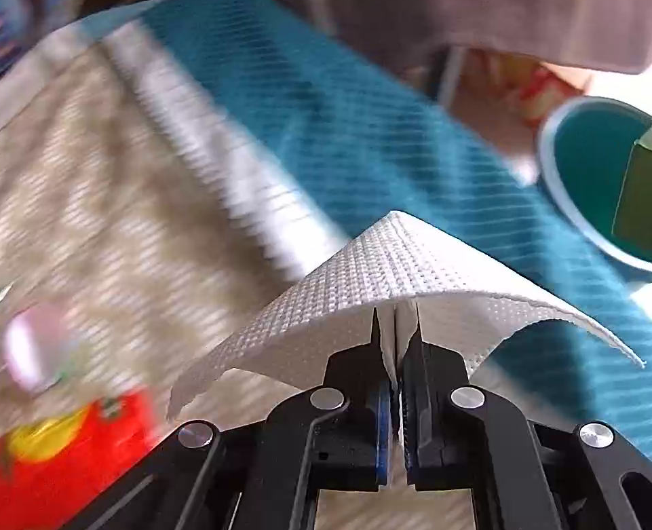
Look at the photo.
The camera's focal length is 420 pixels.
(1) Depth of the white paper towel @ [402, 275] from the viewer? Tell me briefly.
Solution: Maybe 9.5 cm.
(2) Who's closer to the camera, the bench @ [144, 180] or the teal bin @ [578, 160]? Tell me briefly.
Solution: The bench, by the look of it.
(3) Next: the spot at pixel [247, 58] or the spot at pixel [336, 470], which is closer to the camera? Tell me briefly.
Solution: The spot at pixel [336, 470] is in front.
